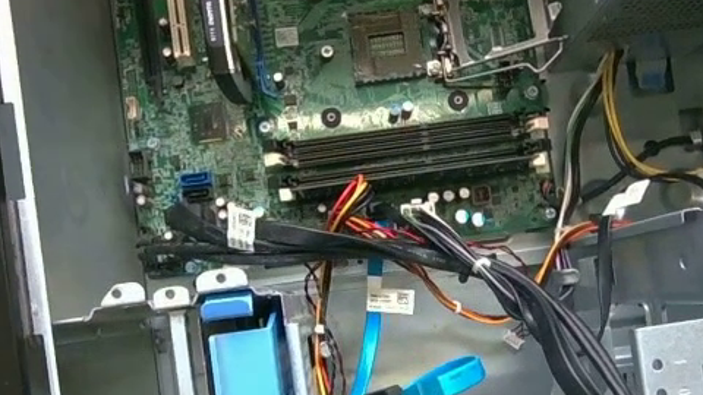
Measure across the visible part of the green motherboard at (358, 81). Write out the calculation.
Actual size ≈ 24.7 cm
Opposite edges: (122, 84), (539, 79)
Size in pixels = √((539 − 122)² + (84 − 79)²) = 417 px
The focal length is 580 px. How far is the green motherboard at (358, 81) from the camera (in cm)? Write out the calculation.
Distance = focal length × actual size / size in pixels = 580 × 24.7 / 417 = 34.4 cm
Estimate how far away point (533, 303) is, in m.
0.267
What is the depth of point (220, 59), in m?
0.275
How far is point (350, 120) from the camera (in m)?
0.343
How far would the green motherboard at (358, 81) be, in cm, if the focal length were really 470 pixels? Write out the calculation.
Distance = focal length × actual size / size in pixels = 470 × 24.7 / 417 = 27.8 cm
